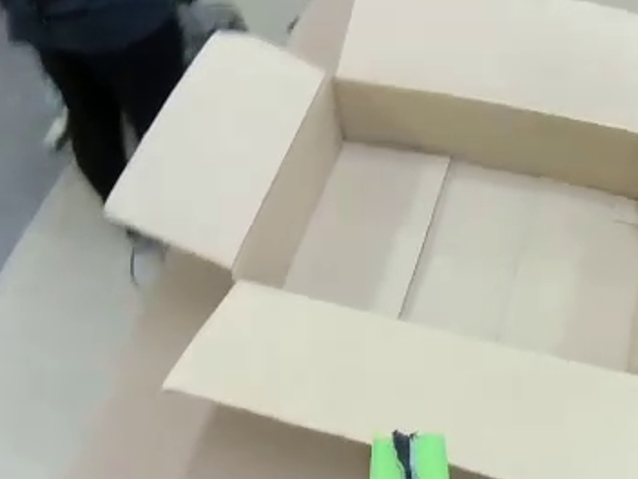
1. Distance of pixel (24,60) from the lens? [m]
2.353 m.
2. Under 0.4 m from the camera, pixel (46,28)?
No.
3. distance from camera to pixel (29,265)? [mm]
1782 mm.
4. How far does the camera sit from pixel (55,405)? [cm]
153.0 cm.
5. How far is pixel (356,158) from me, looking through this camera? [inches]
28.4 in.
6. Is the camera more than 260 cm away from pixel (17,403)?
No.
